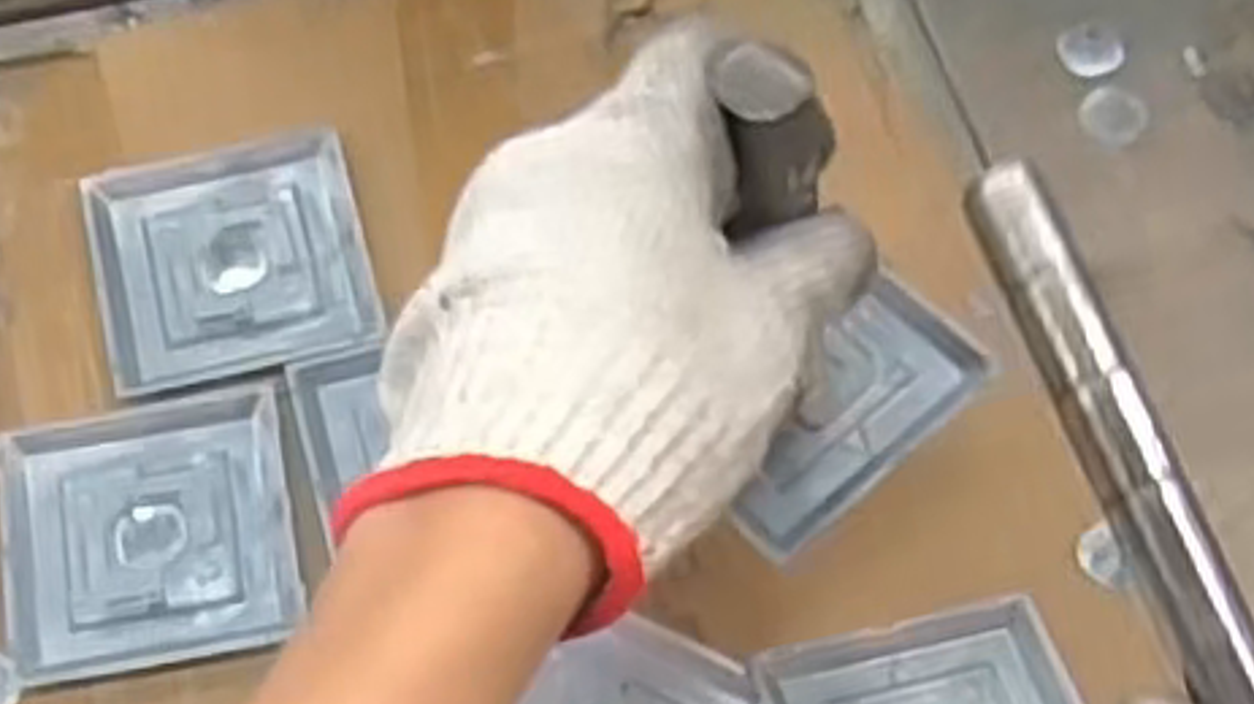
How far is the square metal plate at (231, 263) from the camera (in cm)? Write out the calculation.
Edges: (96, 290), (365, 236)
Physical size ≈ 9.5 cm
Size in pixels = sqrt((365 - 96)^2 + (290 - 236)^2) = 274 px
Focal length ≈ 1640 px
Distance from the camera = focal length * physical size / size in pixels = 1640 * 9.5 / 274 = 56.9 cm
